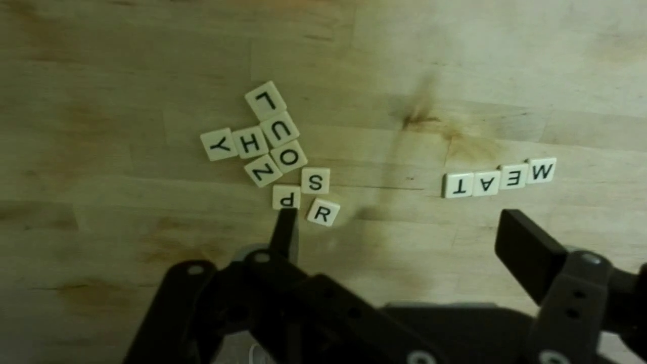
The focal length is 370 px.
<question>teleop here, will the letter tile @ column 289, row 156 fit between the pads at 3.6cm open? Reply YES or NO.</question>
<answer>YES.</answer>
